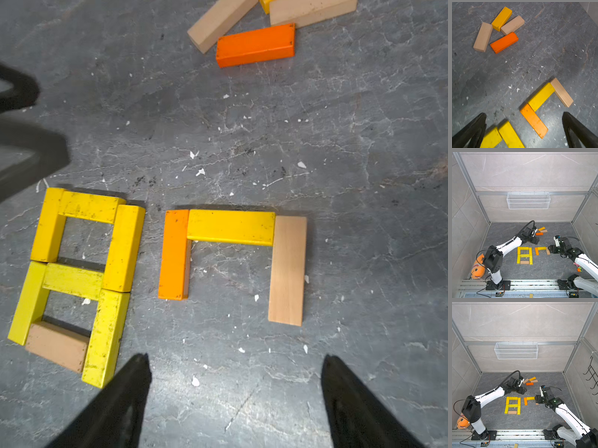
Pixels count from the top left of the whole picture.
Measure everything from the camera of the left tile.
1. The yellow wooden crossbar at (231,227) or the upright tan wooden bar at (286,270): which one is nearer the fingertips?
From the fingertips, the nearer of the yellow wooden crossbar at (231,227) and the upright tan wooden bar at (286,270) is the upright tan wooden bar.
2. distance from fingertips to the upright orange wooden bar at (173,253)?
Right now, the upright orange wooden bar at (173,253) is 184 mm from the gripper tips.
